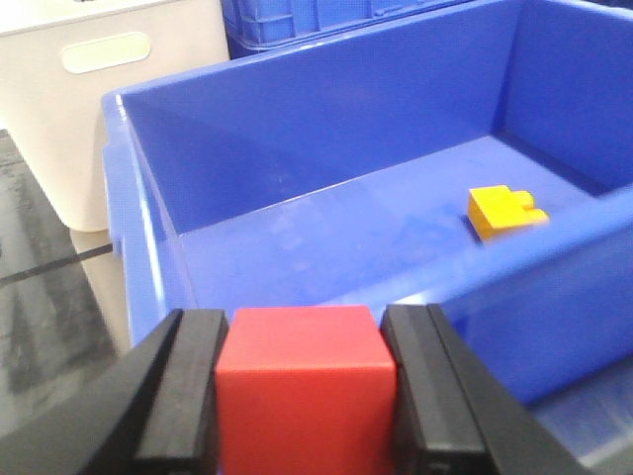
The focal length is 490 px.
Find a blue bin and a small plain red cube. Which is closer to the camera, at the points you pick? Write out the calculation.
Blue bin: at (302, 175), depth ~ 54.4 cm
Small plain red cube: at (307, 373), depth ~ 8.8 cm
Depths: 8.8 < 54.4
Answer: small plain red cube
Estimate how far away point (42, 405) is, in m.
0.382
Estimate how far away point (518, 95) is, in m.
0.571
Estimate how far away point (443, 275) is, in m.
0.215
